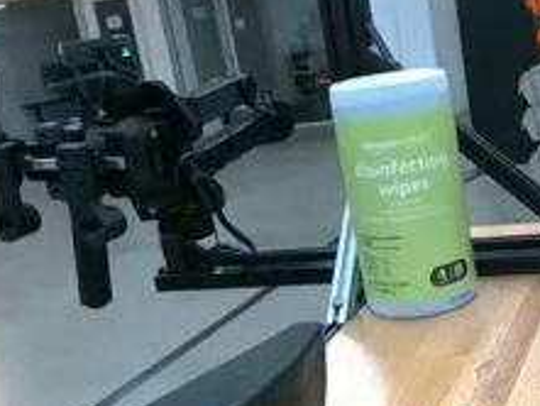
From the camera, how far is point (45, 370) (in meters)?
3.338

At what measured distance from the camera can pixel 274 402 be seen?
8.8 cm

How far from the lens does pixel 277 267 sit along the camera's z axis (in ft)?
2.908

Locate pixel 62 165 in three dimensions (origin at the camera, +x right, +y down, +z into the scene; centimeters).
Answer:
(-19.0, -3.6, 83.7)

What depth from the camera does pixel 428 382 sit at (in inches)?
22.23

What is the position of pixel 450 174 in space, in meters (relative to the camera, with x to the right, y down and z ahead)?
(0.158, -0.025, 0.681)

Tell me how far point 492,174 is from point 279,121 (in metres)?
0.275

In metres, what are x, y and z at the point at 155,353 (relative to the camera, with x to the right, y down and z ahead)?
(-0.420, 0.587, 3.284)

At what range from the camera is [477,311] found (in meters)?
0.681

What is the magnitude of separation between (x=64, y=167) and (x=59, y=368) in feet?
8.702

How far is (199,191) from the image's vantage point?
897mm

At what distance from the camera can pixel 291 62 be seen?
5.849 metres

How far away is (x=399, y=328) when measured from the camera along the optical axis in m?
0.684

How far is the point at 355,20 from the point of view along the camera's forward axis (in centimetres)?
76.5

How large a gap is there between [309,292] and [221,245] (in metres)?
0.137
